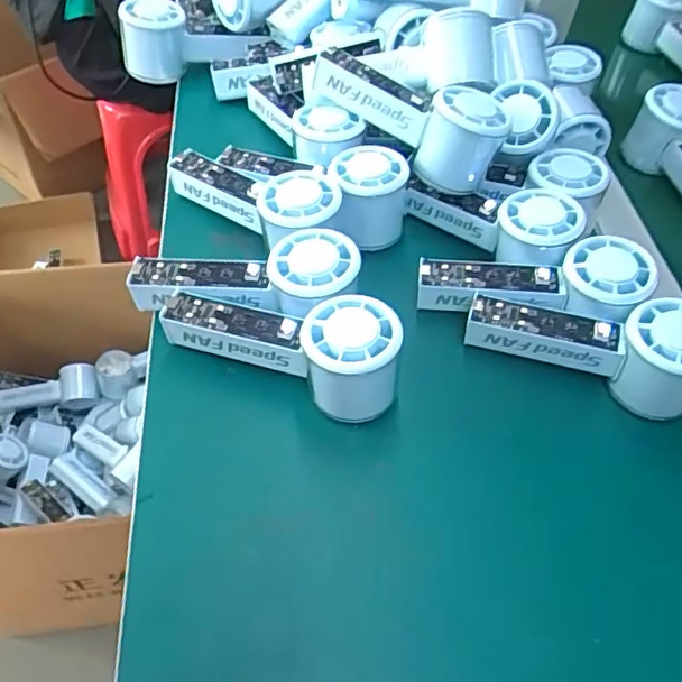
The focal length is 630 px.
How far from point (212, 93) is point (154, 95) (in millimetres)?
529

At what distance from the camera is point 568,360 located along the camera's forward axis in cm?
40.5

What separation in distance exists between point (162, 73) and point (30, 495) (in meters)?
0.57

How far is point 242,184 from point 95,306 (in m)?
0.54

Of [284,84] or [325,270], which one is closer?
[325,270]

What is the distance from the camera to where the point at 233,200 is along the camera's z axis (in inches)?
18.22

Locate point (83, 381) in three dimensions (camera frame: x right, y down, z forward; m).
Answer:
(-0.404, 0.064, 0.986)

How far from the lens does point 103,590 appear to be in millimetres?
832

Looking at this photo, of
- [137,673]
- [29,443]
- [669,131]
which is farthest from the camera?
[29,443]

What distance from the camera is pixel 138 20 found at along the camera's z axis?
0.56 meters

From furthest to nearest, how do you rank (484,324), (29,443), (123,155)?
(123,155) → (29,443) → (484,324)

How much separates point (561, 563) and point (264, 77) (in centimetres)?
45.6

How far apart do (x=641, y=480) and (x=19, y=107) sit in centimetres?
144.0

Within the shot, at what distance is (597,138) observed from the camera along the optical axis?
52.3 centimetres

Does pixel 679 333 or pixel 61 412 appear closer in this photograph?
pixel 679 333

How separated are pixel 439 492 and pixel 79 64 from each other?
1003 mm

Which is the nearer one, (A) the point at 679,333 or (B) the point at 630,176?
(A) the point at 679,333

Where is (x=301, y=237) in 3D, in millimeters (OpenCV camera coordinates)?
(-26, -67, 403)

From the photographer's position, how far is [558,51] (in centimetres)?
56.0

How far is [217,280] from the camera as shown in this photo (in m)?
0.41

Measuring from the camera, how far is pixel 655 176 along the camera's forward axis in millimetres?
555

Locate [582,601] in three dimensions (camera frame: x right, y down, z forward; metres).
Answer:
(0.137, 0.148, 0.356)

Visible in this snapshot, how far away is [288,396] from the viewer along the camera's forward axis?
39.7cm
